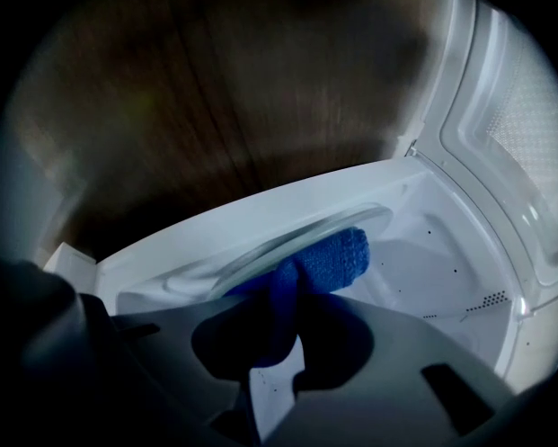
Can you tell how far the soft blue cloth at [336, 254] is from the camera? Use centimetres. 8.9
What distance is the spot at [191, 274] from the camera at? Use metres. 0.075
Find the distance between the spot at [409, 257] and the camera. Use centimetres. 16.2
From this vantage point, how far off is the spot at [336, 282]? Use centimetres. 8.8
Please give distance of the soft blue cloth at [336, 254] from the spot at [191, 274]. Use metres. 0.097
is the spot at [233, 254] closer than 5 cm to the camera no
